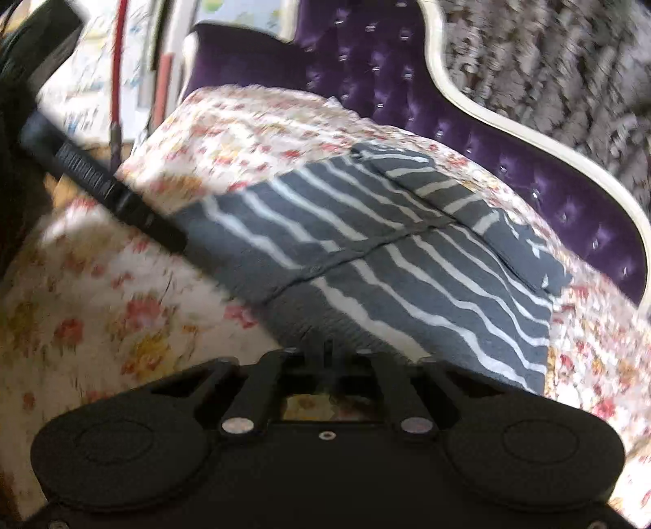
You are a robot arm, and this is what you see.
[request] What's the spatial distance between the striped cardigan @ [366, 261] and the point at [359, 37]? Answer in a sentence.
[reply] It comes to 0.801 m.
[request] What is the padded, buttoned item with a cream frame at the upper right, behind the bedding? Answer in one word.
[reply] Headboard
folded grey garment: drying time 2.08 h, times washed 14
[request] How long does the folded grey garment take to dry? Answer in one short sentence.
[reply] It takes 2.08 h to dry.
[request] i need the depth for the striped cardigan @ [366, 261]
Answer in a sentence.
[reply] I'd estimate 0.233 m.
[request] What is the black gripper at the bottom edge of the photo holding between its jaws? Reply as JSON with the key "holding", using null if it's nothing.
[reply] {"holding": null}
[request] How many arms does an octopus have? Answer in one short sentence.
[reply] An octopus has eight arms.
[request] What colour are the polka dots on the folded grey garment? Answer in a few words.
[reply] No polka dots; it has white stripes.
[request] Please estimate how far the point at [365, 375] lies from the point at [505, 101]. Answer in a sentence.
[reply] I'd say 0.800 m.
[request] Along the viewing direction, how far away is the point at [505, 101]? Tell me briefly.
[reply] 0.589 m from the camera.
